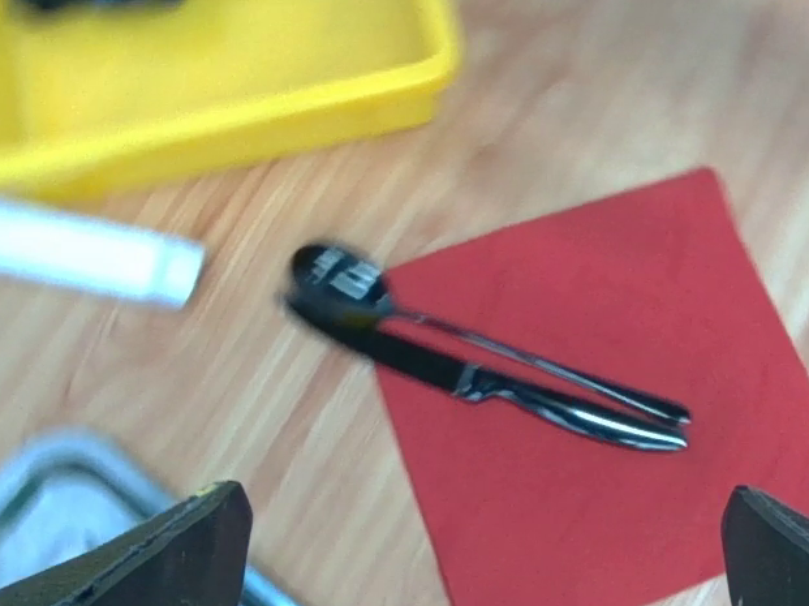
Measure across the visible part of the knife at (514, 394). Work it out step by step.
Physical span: about 19.6 cm
Endpoints: (303, 321), (673, 450)
Apparent span = sqrt((673 - 303)^2 + (450 - 321)^2) = 392 px
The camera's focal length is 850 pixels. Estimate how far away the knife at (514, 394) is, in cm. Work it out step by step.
Depth = focal length * physical span / apparent span = 850 * 19.6 / 392 = 42.5 cm
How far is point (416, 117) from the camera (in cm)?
44.5
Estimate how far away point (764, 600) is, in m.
0.128
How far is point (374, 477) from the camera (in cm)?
41.4
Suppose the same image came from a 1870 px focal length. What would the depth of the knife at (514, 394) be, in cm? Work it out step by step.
Depth = focal length * physical span / apparent span = 1870 * 19.6 / 392 = 93.5 cm
